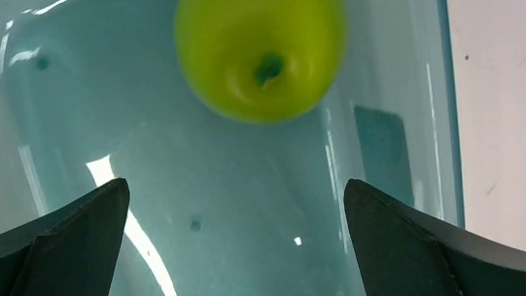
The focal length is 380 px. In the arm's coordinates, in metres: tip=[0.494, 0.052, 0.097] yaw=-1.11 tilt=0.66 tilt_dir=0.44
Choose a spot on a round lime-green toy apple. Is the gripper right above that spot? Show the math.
Round lime-green toy apple: at (260, 29)
Where the gripper would land: (234, 142)
Offset right in the picture ≈ 0.011 m
Offset up in the picture ≈ 0.062 m
Picture right, in the arm's axes = (cos(yaw), sin(yaw)) = (cos(-1.11), sin(-1.11)) = (0.445, -0.896)
Picture up, in the arm's axes = (-sin(yaw), cos(yaw)) = (0.896, 0.445)
Move = offset right × picture right + offset up × picture up = 0.011 × (0.445, -0.896) + 0.062 × (0.896, 0.445) = (0.060, 0.018) m
New position = tip + move = (0.494, 0.052) + (0.060, 0.018) = (0.554, 0.070) m
Length of the move = √(0.060² + 0.018²) = 0.063 m
Lined up (within 0.02 m)? 0.063 ≥ 0.02, so no
